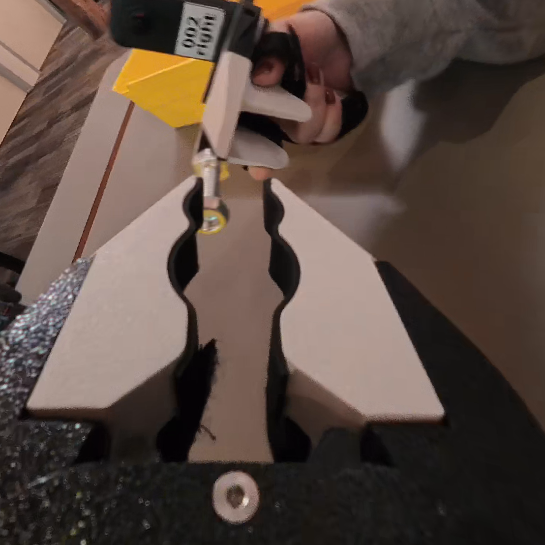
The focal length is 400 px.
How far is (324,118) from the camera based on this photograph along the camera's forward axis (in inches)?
10.35

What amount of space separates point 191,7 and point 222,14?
2.4 cm

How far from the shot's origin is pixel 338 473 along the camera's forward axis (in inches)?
2.25

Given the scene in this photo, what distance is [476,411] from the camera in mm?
71

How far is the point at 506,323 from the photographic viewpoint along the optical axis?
0.256 meters

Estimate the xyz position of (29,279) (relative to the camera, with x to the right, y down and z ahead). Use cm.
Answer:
(-40.3, 0.8, 61.9)

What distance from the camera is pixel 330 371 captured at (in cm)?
7.4

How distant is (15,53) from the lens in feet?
12.193

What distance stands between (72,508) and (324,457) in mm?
34

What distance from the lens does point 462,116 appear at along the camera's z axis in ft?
1.043

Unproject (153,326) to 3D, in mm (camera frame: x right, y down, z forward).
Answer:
(-24, 10, 77)

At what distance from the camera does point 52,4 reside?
4.159 metres

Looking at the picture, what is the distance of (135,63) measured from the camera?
492 mm

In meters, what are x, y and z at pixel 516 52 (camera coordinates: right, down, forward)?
(0.175, -0.162, 0.290)
